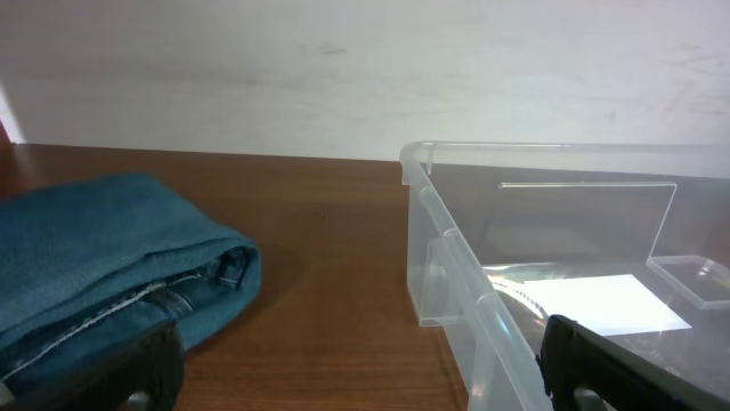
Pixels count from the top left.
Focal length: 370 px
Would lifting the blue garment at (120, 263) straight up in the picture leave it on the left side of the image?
yes

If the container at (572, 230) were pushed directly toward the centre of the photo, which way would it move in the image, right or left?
left

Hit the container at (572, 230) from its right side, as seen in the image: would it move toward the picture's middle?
yes

